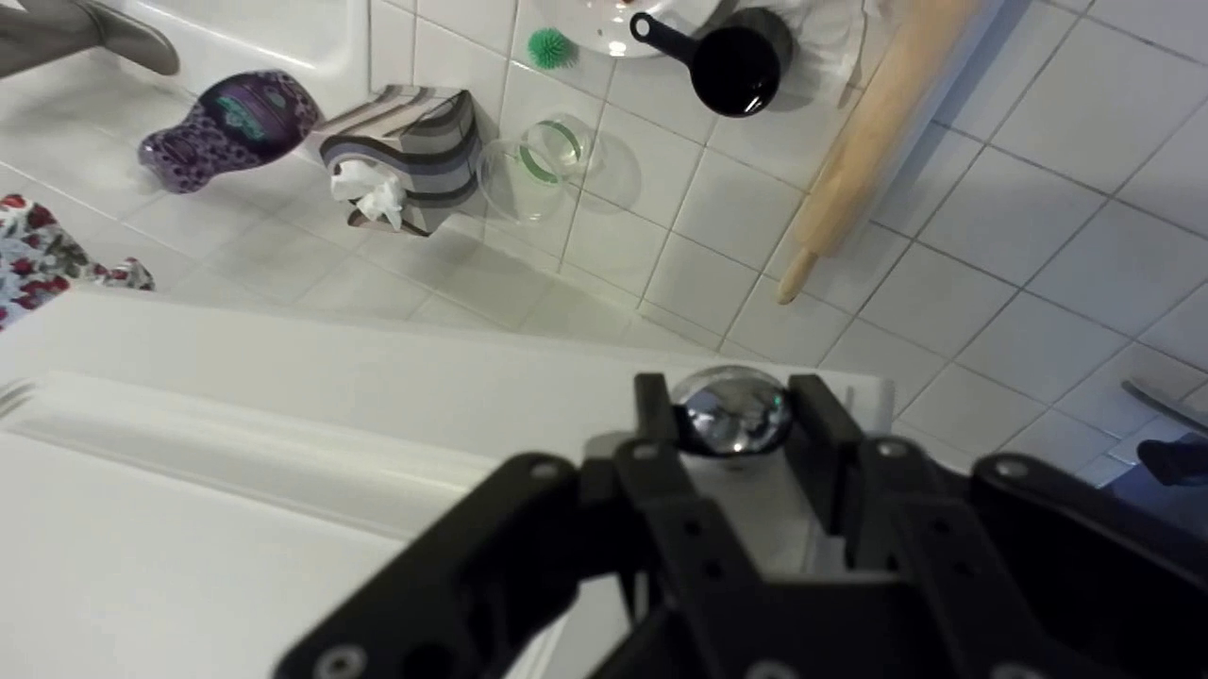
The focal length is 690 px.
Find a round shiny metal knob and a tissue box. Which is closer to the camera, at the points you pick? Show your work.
Round shiny metal knob: at (733, 420), depth ~ 16.6 cm
Tissue box: at (424, 142), depth ~ 71.3 cm
Compare the depths: 16.6 < 71.3
Answer: round shiny metal knob
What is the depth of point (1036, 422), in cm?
76.6
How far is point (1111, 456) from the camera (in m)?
0.757
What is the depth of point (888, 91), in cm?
55.5
